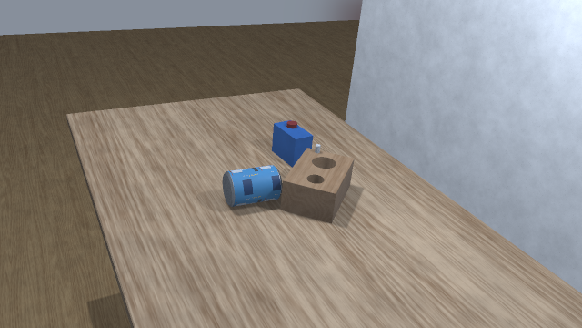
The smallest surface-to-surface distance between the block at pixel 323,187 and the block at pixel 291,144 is 38mm.
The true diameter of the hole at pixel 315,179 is 36mm.
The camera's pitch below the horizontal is 29 deg.
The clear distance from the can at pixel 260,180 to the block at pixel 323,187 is 6mm.
